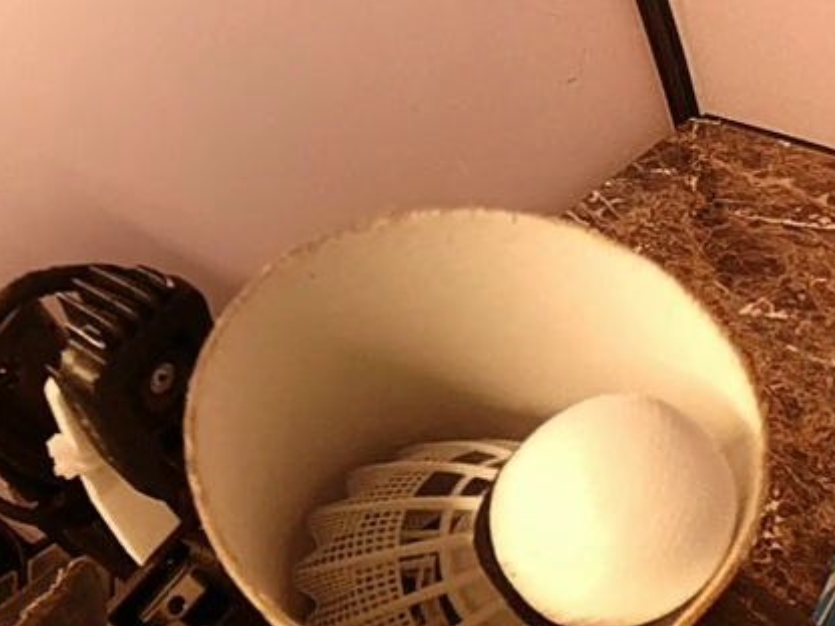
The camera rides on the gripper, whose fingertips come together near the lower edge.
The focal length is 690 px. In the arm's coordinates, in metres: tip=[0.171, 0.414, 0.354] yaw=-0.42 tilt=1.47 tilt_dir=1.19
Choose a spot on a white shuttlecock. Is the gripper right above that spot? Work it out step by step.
White shuttlecock: pixel (569, 548)
Spot straight below the gripper: (391, 607)
Gap right in the picture: about 0.031 m
Gap up in the picture: about -0.015 m (measured in the arm's xy plane; from this camera angle, the point appears above the landing spot)
Picture right, in the arm's axes = (cos(yaw), sin(yaw)) = (cos(-0.42), sin(-0.42)) = (0.913, -0.408)
Picture up, in the arm's axes = (-sin(yaw), cos(yaw)) = (0.408, 0.913)
Move = gap right * picture right + gap up * picture up = 0.031 * (0.913, -0.408) + (-0.015) * (0.408, 0.913) = (0.022, -0.026) m
Goal = tip + move = (0.171, 0.414) + (0.022, -0.026) = (0.193, 0.388) m
Distance to move = sqrt(0.022^2 + (-0.026)^2) = 0.034 m
Lined up (within 0.02 m)? 0.034 >= 0.02, so no
